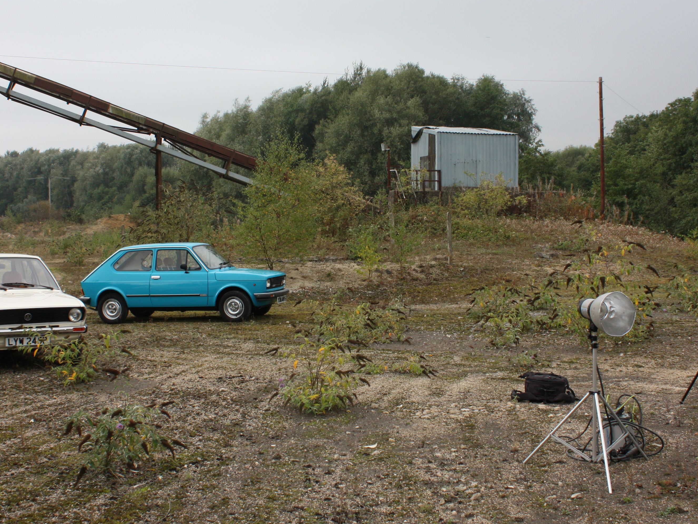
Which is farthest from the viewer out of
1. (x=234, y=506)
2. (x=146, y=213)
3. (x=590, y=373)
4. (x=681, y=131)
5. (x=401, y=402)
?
(x=681, y=131)

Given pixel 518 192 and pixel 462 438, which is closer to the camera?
pixel 462 438

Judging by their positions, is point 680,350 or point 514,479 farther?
point 680,350

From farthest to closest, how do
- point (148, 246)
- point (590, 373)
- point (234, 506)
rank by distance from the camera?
1. point (148, 246)
2. point (590, 373)
3. point (234, 506)

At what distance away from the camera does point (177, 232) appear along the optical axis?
22.4 meters

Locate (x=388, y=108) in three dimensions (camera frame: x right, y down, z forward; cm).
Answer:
(265, -1022, 4709)

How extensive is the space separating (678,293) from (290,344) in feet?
25.3

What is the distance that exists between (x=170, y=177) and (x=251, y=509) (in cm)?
5275

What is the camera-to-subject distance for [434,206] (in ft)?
102

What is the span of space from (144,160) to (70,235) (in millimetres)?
35277

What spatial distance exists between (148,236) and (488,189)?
50.2 ft

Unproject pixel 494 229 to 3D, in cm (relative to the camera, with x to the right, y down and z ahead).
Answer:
(581, -129, 2826)

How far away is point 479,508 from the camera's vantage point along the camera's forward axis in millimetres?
4563

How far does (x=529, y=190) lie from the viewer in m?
34.8

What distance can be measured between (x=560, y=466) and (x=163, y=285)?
33.5 feet

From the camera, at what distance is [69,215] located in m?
67.8

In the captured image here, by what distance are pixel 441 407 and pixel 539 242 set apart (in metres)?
21.2

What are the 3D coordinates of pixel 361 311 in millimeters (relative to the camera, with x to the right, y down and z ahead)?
(198, 806, 11406)

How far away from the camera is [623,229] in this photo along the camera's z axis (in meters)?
30.1

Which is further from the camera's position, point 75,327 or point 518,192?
point 518,192

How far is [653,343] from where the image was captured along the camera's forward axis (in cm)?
1053

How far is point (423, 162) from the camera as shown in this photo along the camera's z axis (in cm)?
3854

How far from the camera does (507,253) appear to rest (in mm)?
24538
